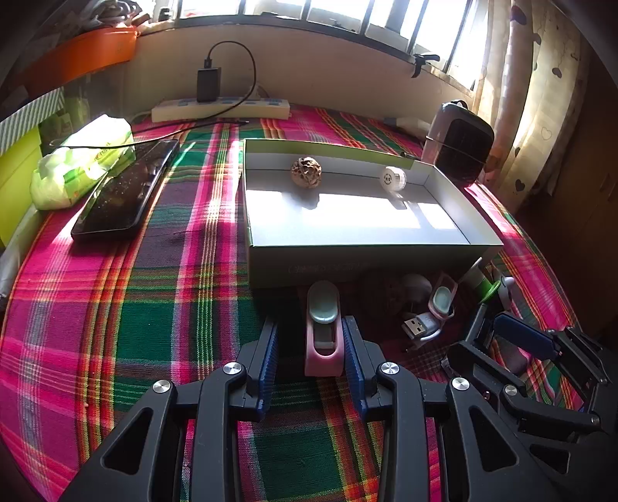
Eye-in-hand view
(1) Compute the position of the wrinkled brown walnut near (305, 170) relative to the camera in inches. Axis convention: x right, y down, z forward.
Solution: [-0.1, -3.3, 8.0]
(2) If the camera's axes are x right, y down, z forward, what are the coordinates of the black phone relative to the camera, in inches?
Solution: [-6.3, -1.7, 5.7]
